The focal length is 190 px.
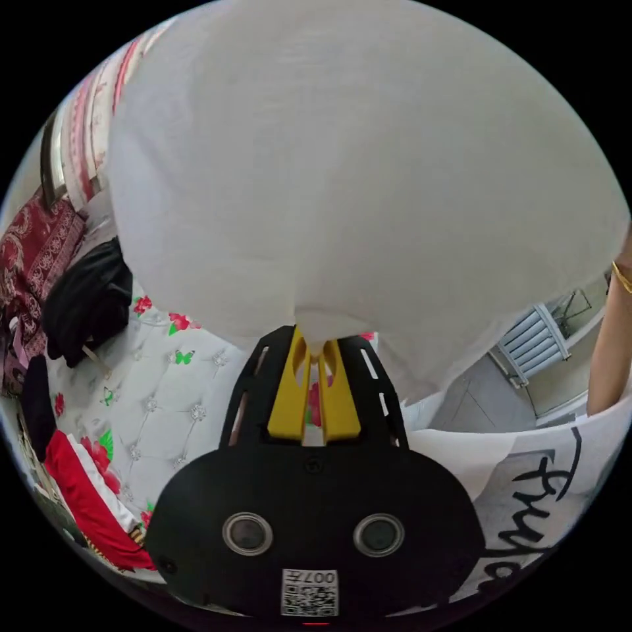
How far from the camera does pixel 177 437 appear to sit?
313 millimetres

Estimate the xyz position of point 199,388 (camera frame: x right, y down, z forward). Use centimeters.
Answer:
(-30.1, 17.1, 39.8)

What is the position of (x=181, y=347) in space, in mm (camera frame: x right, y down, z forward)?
(-396, 75, 451)

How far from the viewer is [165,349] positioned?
434 mm

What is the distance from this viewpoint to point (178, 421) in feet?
1.103

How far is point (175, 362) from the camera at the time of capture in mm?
422

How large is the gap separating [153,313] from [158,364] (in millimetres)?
207

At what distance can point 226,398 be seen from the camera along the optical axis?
1.316 ft

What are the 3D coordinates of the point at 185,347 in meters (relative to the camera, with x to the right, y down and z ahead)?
(-0.383, 0.077, 0.453)

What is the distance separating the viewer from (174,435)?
0.313 meters

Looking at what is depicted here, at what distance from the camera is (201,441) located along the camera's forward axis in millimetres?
326

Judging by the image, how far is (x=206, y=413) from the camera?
367 mm

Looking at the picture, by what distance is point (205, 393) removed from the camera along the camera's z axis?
0.396 metres
